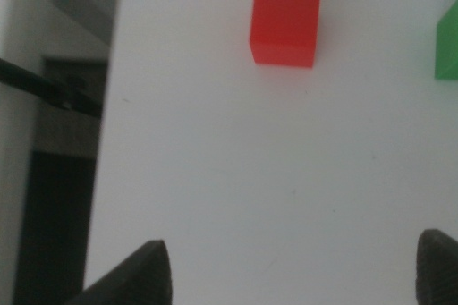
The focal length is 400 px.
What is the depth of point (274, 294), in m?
0.328
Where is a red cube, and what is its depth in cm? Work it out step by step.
Position in the image: (284, 33)
Opposite edges: (251, 29), (317, 34)
Span in pixels = sqrt((317 - 251)^2 + (34 - 29)^2) = 66 px
Real span ≈ 4.7 cm
Distance from the camera = focal length * real span / span in pixels = 400 * 4.7 / 66 = 28.5 cm
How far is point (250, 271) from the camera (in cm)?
32.9
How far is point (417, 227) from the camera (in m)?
0.329
